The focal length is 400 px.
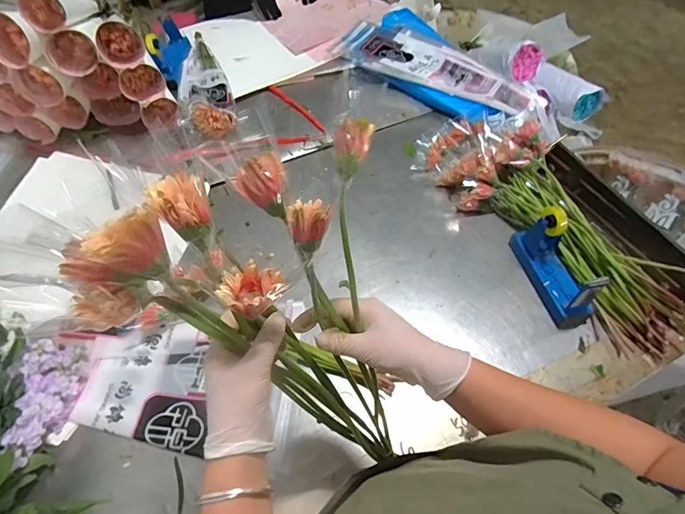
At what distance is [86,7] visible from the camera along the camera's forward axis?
111.8cm

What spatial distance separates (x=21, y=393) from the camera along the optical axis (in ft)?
2.070

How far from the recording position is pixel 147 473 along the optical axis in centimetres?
61.3

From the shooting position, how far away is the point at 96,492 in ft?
2.016

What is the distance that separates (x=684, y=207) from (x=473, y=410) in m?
1.339

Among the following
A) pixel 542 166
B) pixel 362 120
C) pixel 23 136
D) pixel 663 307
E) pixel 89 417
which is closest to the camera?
pixel 362 120

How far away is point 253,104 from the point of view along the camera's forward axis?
1.154 meters

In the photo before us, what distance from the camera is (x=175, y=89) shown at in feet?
3.766

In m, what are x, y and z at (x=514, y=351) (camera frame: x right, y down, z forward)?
(0.315, 0.173, 0.727)

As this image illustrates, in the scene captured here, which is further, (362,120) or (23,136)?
(23,136)

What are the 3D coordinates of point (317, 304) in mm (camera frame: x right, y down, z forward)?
(-23, 45, 380)

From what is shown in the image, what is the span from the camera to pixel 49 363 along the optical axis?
2.180 feet

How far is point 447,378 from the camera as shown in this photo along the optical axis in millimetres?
372

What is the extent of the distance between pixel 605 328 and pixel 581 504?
2.119ft

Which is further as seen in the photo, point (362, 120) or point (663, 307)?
point (663, 307)

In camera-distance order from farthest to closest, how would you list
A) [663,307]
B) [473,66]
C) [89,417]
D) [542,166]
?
[473,66]
[542,166]
[663,307]
[89,417]

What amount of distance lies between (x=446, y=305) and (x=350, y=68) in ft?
2.627

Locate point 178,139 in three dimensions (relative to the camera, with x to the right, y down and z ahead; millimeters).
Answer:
(-457, -327, 1107)

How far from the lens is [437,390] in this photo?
0.387 meters

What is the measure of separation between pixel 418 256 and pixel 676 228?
990mm

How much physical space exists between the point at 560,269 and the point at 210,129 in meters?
0.897

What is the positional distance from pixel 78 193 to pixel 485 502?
1114 mm

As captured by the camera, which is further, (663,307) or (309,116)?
(309,116)
